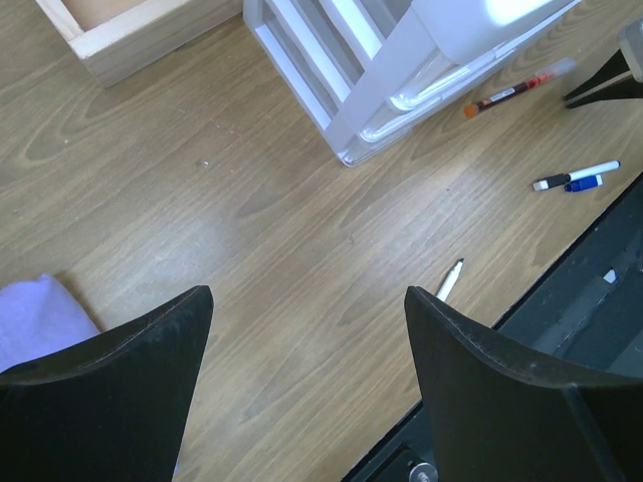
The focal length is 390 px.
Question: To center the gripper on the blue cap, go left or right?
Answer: right

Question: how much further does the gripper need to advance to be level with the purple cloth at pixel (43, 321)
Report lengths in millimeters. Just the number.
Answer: 60

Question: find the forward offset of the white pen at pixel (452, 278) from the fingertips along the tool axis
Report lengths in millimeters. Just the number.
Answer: 142

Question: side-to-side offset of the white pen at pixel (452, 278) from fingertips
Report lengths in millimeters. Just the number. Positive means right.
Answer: +133

